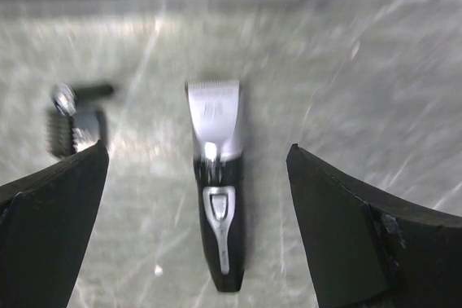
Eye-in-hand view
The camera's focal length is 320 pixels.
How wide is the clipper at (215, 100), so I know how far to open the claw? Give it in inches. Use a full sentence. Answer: Width-wise, the clipper at (215, 100) comes in at 1.4 inches.
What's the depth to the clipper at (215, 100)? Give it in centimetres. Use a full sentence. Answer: The z-distance from the camera to the clipper at (215, 100) is 24.2 centimetres.
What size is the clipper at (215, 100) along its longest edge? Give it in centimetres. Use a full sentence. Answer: The estimated length of the clipper at (215, 100) is 17.5 centimetres.
